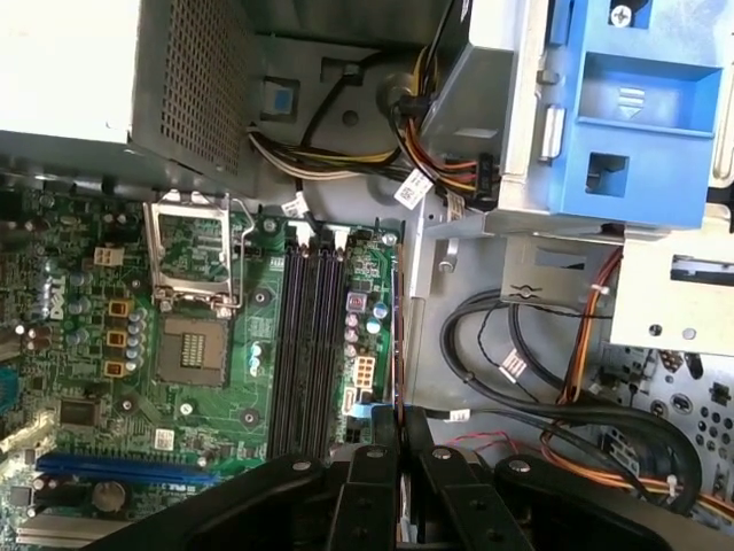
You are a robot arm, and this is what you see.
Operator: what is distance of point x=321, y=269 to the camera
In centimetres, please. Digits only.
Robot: 26.8
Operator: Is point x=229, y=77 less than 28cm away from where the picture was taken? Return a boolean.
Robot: true
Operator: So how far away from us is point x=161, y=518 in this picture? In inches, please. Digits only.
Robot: 3.3
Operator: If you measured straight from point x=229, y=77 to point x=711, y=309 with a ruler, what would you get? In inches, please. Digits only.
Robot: 8.4
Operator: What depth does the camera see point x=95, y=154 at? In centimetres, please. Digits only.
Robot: 15.8
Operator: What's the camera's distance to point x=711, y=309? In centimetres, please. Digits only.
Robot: 13.2
